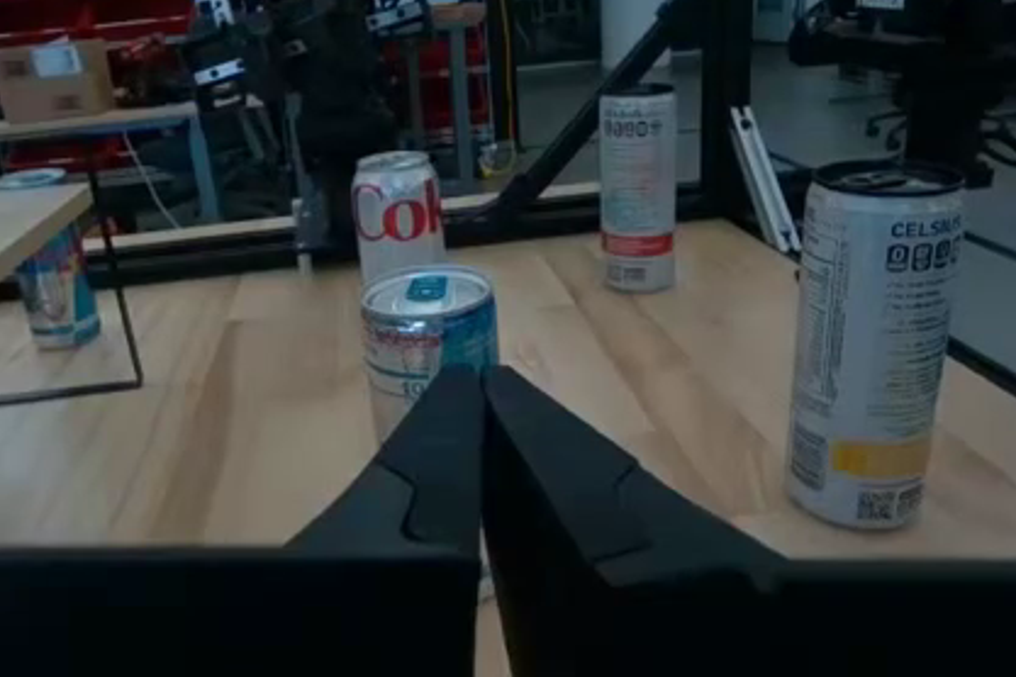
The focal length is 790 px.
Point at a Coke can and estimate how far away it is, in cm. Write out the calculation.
Location: (395, 193)
Edge pixels: (354, 221), (440, 208)
Size in pixels = √((440 - 354)² + (221 - 208)²) = 87 px
Actual size ≈ 6.5 cm
Depth = focal length · actual size / size in pixels = 790 · 6.5 / 87 = 59.0 cm
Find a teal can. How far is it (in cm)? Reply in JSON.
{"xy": [54, 276], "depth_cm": 62.0}
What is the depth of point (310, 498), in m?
0.411
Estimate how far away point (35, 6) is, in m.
3.654
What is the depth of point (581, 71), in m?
4.738
